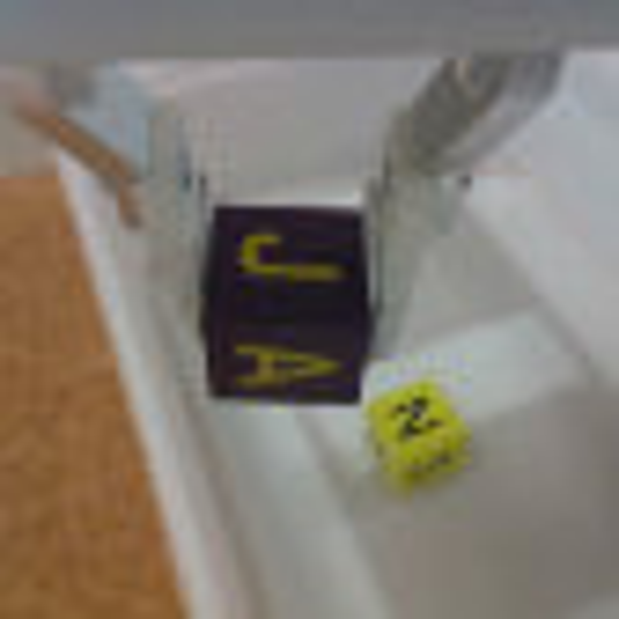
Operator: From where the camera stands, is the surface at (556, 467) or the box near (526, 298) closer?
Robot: the surface at (556, 467)
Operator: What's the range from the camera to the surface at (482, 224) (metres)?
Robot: 0.471 metres
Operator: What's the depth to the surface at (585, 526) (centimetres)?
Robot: 34.7 centimetres
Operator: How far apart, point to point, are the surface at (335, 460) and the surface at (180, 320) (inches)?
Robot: 4.7 inches
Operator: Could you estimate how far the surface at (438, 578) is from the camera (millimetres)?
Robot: 335 millimetres
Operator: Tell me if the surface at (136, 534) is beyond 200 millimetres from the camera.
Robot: yep
